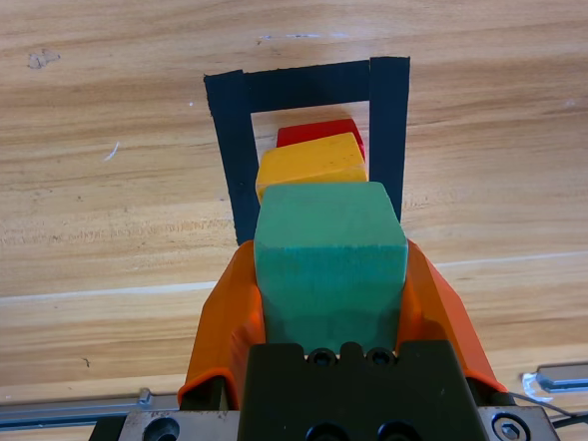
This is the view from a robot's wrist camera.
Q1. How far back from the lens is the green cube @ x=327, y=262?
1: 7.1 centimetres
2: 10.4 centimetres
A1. 2: 10.4 centimetres

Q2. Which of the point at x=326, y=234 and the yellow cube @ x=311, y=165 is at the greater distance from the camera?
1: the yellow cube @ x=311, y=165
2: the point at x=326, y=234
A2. 1: the yellow cube @ x=311, y=165

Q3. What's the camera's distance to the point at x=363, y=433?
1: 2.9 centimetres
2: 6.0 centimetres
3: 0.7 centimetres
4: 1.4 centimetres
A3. 2: 6.0 centimetres

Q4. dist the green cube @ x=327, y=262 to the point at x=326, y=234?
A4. 0.8 centimetres

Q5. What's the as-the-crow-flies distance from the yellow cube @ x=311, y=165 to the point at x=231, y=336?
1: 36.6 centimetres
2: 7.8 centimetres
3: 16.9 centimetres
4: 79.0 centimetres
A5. 2: 7.8 centimetres

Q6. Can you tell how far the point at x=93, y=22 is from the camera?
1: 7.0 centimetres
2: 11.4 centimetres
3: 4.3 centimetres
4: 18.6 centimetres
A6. 4: 18.6 centimetres

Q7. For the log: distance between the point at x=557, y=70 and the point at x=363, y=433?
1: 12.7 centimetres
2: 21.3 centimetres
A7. 2: 21.3 centimetres

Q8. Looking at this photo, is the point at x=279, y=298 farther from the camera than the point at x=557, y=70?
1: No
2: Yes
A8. 1: No

